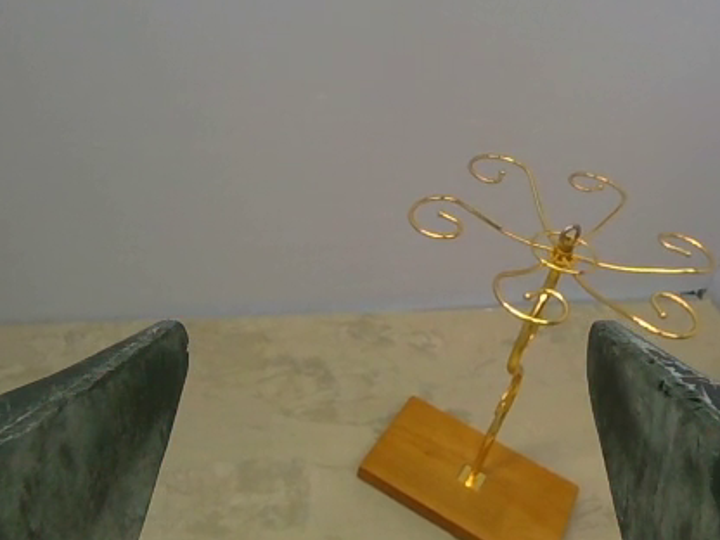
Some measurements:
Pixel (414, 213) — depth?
Maybe 0.864 m.
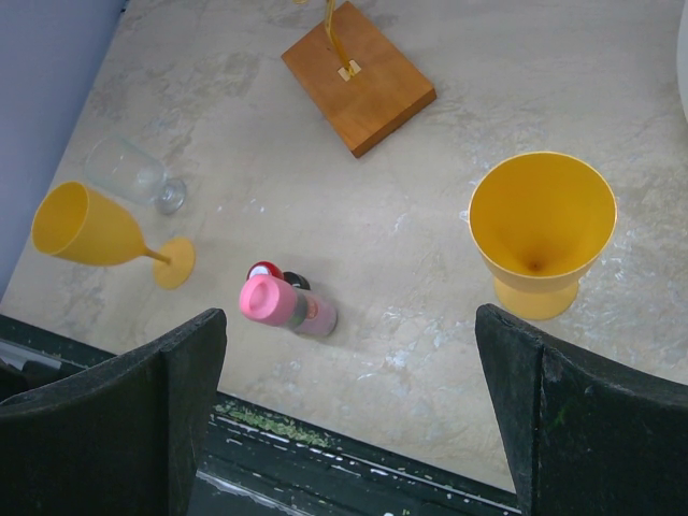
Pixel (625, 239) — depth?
Maybe 0.380 m.
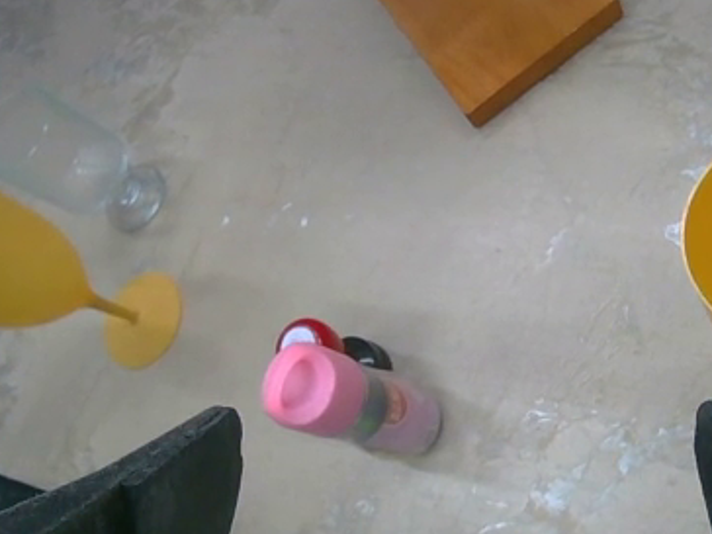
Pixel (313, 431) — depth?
Maybe 0.365 m.
